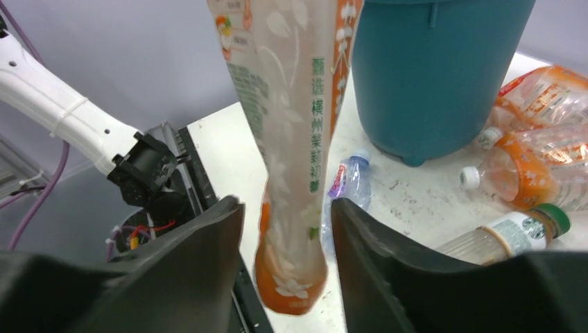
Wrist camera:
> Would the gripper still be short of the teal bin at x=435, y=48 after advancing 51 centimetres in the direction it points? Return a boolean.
false
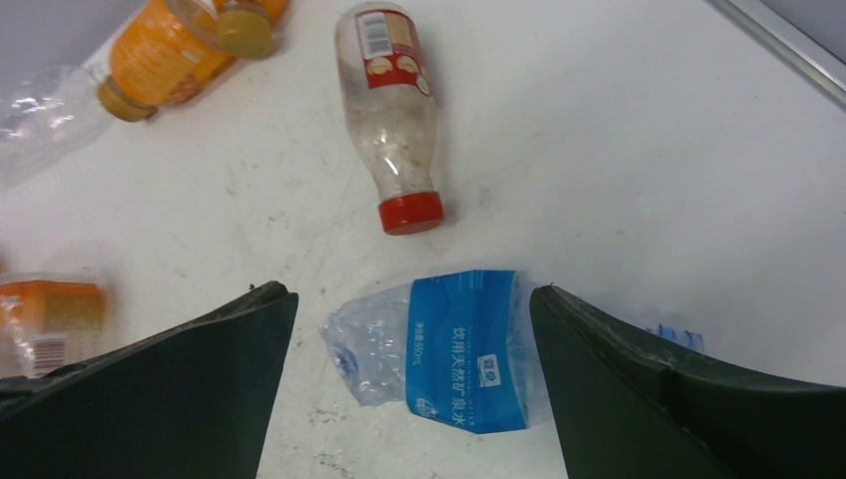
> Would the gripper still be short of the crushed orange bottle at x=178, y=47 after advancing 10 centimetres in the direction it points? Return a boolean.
true
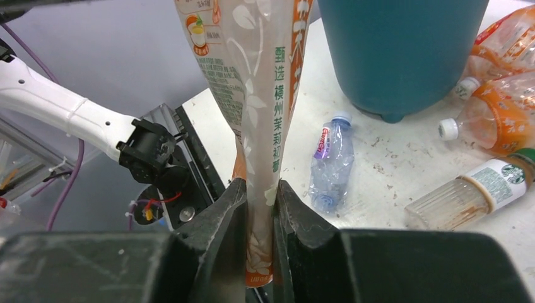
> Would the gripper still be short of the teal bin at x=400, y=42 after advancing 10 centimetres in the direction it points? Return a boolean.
true
